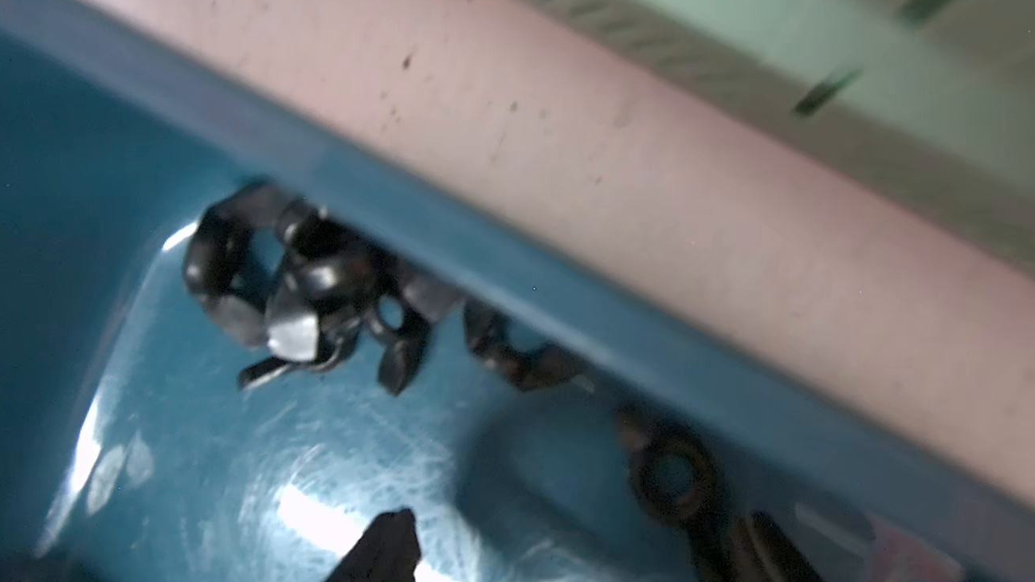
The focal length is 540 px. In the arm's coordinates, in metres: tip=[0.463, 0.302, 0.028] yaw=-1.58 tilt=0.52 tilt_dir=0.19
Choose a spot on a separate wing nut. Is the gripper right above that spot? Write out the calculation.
Separate wing nut: at (672, 484)
Spot straight below the gripper: (593, 516)
Error right in the picture ~ 0.015 m
Error up in the picture ~ 0.006 m
Picture right, in the arm's axes = (cos(yaw), sin(yaw)) = (cos(-1.58), sin(-1.58)) = (-0.009, -1.000)
Picture up, in the arm's axes = (-sin(yaw), cos(yaw)) = (1.000, -0.009)
Move = error right * picture right + error up * picture up = 0.015 * (-0.009, -1.000) + 0.006 * (1.000, -0.009) = (0.006, -0.015) m
New position = tip + move = (0.463, 0.302) + (0.006, -0.015) = (0.469, 0.287) m
Distance to move = sqrt(0.006**2 + (-0.015)**2) = 0.016 m
Lined up (within 0.02 m)? 0.016 < 0.02, so yes
